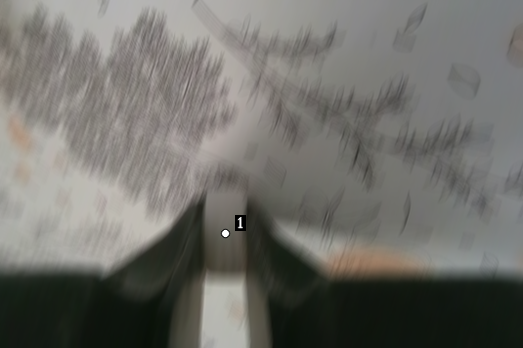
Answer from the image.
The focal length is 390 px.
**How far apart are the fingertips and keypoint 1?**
0.017 m

